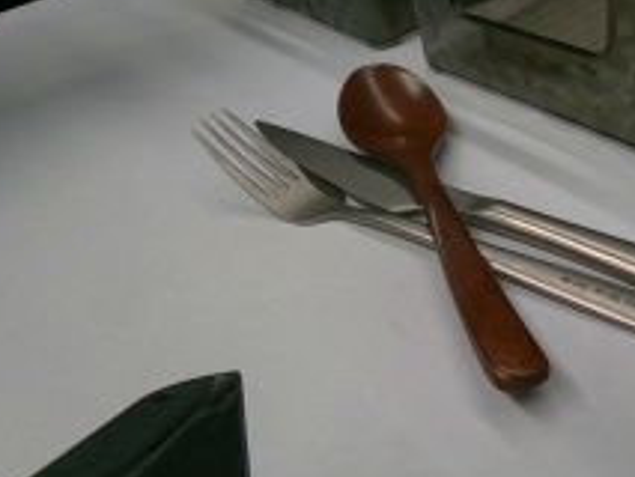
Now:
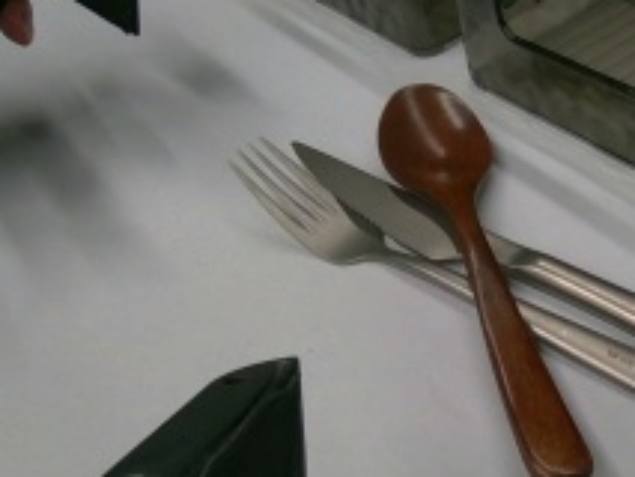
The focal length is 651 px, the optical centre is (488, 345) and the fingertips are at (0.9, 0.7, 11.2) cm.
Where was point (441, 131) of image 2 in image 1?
[398, 101]
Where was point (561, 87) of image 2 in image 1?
[514, 62]
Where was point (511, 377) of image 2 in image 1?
[468, 298]
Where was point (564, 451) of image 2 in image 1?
[521, 355]
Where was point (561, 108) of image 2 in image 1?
[514, 82]
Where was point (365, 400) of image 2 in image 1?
[328, 338]
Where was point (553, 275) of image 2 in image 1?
[507, 217]
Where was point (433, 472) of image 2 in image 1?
[396, 393]
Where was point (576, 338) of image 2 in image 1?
[532, 269]
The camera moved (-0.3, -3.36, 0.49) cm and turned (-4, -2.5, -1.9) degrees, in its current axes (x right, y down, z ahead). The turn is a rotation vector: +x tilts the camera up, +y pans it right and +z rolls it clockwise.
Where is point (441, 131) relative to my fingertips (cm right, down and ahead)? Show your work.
Match in image 1: (398, 101)
Lens distortion: small
Corrected for the turn = (398, 101) rotated by (4, 2.5, 1.9) degrees = (434, 47)
Shift in y = 47 - 131 = -84 px
Pixels from centre = 47 - 345 = -298 px
Depth = (focal length · move down - pixels from centre · move ahead) / shift = (651 · (-3.36) - (-298) · 0.49) / (-84) = (-2187.36 - (-146.02)) / (-84) = -2041.34 / (-84) = 24.3 cm
Right of the camera = (x - centre x) · depth / focal length = (441 - 488) · 24.3 / 651 = -1.8 cm
Down from the camera = (y - centre y) · depth / focal length = (131 - 345) · 24.3 / 651 = -8.0 cm
From the fingertips = (right, down, depth) - fingertips = (-1.8, -8.0, 24.3) - (0.9, 0.7, 11.2) = (-2.7, -8.7, 13.1) cm
Is that point where the fingertips would close? no
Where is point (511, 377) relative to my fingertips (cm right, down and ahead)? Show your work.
Match in image 1: (468, 298)
Lens distortion: small
Corrected for the turn = (468, 298) rotated by (4, 2.5, 1.9) degrees = (499, 252)
Shift in y = 252 - 377 = -125 px
Pixels from centre = 252 - 345 = -93 px
Depth = (focal length · move down - pixels from centre · move ahead) / shift = (651 · (-3.36) - (-93) · 0.49) / (-125) = (-2187.36 - (-45.57)) / (-125) = -2141.79 / (-125) = 17.1 cm
Right of the camera = (x - centre x) · depth / focal length = (511 - 488) · 17.1 / 651 = 0.6 cm
Down from the camera = (y - centre y) · depth / focal length = (377 - 345) · 17.1 / 651 = 0.8 cm
From the fingertips = (right, down, depth) - fingertips = (0.6, 0.8, 17.1) - (0.9, 0.7, 11.2) = (-0.3, 0.1, 5.9) cm
Is that point where the fingertips would close? no
